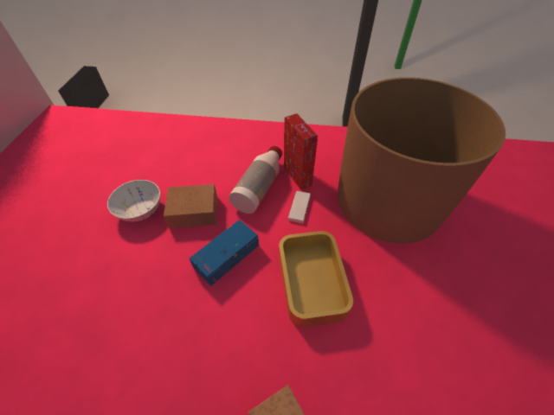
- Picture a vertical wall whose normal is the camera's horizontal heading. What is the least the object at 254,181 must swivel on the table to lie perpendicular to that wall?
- 24 degrees
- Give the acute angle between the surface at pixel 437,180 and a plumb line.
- 1 degree
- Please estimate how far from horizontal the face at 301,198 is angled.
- 0 degrees
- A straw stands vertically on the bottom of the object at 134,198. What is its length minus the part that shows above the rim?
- 3.2 cm
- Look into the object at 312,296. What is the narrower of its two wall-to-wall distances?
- 7.9 cm
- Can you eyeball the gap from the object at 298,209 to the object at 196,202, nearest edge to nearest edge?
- 13.0 cm
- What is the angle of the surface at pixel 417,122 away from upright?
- 2 degrees
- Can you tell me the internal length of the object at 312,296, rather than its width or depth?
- 12.6 cm
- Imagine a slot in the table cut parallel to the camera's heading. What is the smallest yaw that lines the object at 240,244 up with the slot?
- 45 degrees
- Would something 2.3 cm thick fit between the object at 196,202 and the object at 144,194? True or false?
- false
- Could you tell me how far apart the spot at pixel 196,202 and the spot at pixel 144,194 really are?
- 12.5 cm
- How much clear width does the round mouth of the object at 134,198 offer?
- 8.9 cm
